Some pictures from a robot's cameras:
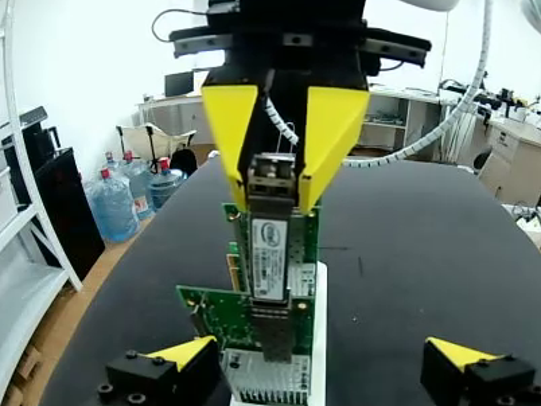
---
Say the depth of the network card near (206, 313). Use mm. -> Roughly 130 millimetres
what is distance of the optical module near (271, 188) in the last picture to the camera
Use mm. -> Roughly 99 millimetres
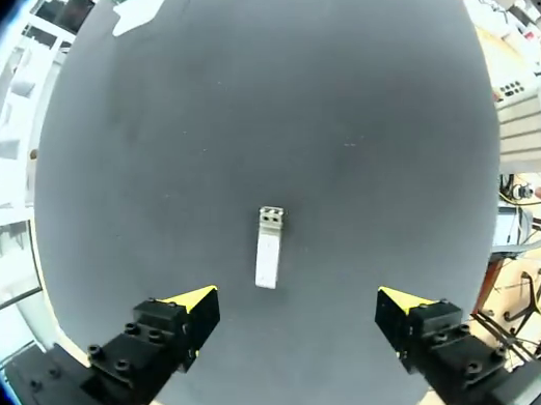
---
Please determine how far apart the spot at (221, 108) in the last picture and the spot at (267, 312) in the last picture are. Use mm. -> Roughly 163 millimetres
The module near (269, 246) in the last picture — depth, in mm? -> Roughly 146 millimetres
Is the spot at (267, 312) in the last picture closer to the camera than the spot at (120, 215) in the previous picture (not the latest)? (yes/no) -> Yes
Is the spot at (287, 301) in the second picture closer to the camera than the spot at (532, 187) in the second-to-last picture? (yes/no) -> Yes
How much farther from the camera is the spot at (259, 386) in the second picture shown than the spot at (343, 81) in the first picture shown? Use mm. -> 38 millimetres
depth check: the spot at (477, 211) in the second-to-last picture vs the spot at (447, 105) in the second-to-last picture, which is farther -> The spot at (447, 105) in the second-to-last picture
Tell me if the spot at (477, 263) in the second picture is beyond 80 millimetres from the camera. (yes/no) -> Yes
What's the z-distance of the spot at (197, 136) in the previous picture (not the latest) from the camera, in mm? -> Roughly 3242 millimetres
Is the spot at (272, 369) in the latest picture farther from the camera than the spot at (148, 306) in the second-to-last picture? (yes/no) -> No
